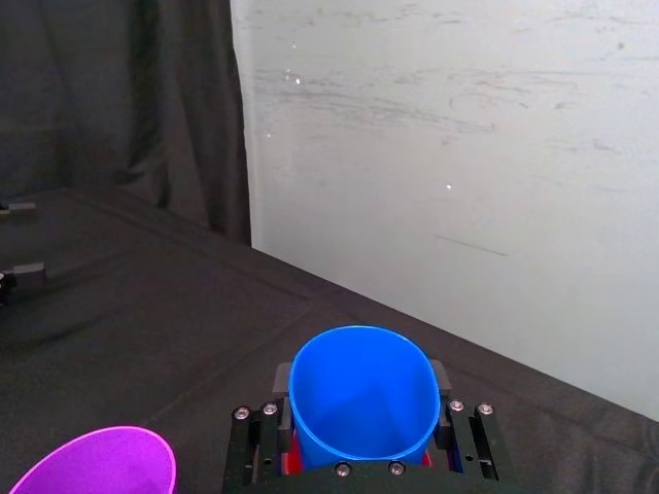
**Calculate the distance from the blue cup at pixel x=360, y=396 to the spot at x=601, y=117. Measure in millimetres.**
Best guess: 492 millimeters.

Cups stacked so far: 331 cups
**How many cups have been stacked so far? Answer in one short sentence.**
So far, 331 cups have been stacked.

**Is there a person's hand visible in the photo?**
No, there is no person's hand visible in the photo.

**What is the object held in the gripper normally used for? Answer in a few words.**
Holding drinks

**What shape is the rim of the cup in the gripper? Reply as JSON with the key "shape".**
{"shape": "round"}

